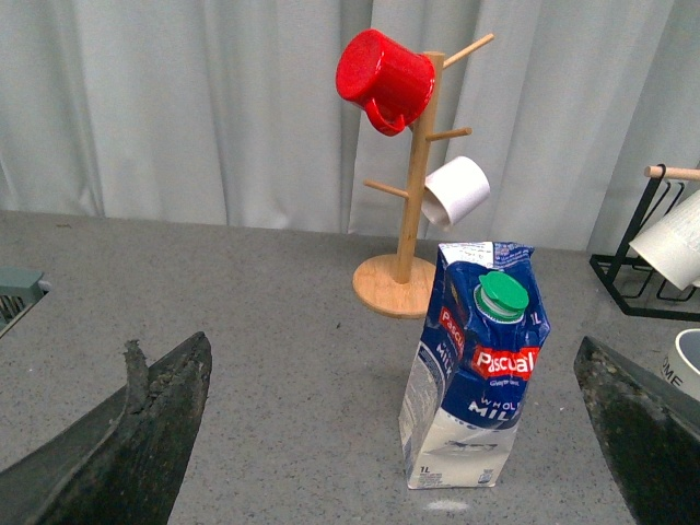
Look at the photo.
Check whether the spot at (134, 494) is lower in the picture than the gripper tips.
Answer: Yes.
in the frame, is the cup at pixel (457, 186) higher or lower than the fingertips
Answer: Higher.
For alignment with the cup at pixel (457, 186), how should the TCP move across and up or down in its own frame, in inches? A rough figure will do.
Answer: Right by 5 in / down by 4 in.
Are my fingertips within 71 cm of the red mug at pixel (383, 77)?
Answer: Yes.
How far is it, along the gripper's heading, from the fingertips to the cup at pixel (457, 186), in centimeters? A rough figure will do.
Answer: About 41 cm.
